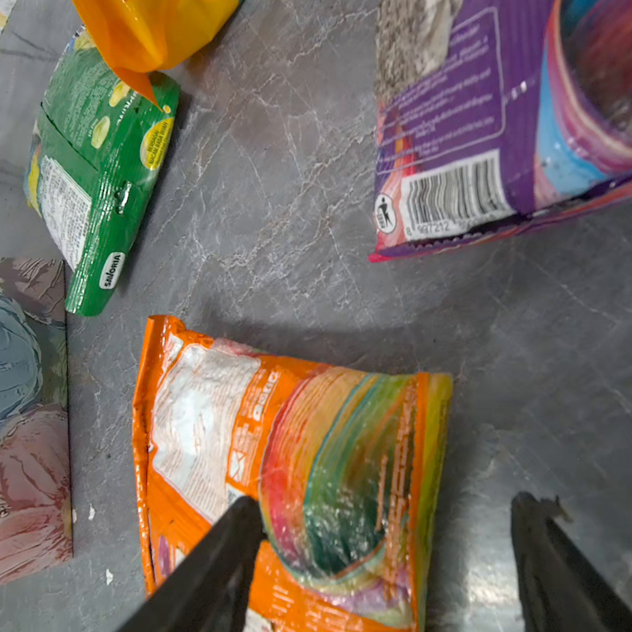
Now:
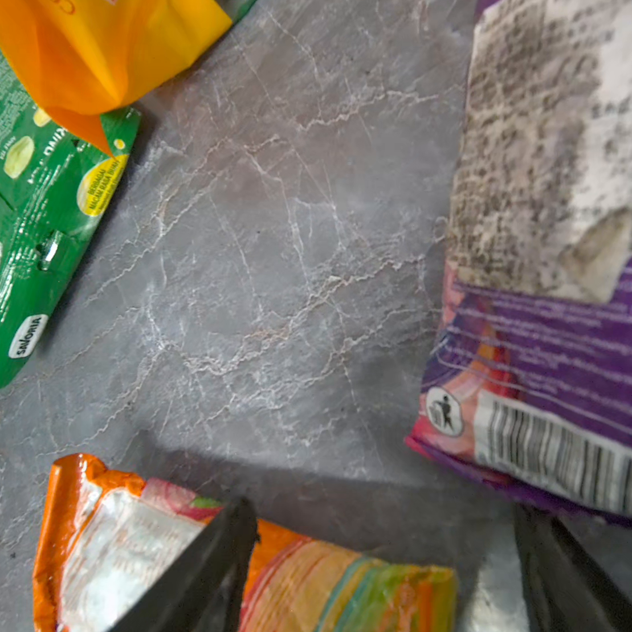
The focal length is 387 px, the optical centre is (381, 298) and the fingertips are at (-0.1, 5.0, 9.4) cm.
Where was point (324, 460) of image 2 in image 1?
[320, 304]
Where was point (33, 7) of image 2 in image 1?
[103, 7]
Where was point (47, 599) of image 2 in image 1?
[141, 426]
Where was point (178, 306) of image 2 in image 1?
[214, 224]
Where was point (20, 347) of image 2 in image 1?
[107, 279]
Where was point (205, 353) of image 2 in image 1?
[234, 252]
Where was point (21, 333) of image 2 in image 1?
[107, 267]
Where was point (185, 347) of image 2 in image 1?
[220, 253]
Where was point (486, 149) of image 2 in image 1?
[389, 7]
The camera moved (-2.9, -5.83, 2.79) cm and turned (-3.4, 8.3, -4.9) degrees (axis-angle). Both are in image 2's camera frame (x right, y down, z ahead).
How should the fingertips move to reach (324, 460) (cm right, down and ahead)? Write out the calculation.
Match in image 1: (320, 304)
Lens distortion: small
Without the rotation = (320, 304) rotated by (3.4, -8.3, 4.9) degrees = (261, 273)
Parallax in y = 273 - 460 = -187 px
Pixels from centre = 273 - 298 = -25 px
Depth = (focal length * move down - pixels from centre * move ahead) / parallax = (387 * (-5.83) - (-25) * 2.79) / (-187) = (-2256.21 - (-69.75)) / (-187) = -2186.46 / (-187) = 11.7 cm
Right of the camera: about -1.7 cm
Down from the camera: about 4.6 cm
From the fingertips = (right, down, depth) - fingertips = (-1.7, 4.6, 11.7) - (-0.1, 5.0, 9.4) = (-1.6, -0.4, 2.3) cm
Between the fingers? no
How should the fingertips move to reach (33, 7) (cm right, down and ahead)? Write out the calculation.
Match in image 1: (103, 7)
Lens distortion: small, but non-square pixels can throw off triangulation
Estimated depth: about 10.0 cm
Right of the camera: about -9.0 cm
Down from the camera: about -7.1 cm
From the fingertips = (right, down, depth) - fingertips = (-9.0, -7.1, 10.0) - (-0.1, 5.0, 9.4) = (-8.9, -12.1, 0.6) cm
Between the fingers? no
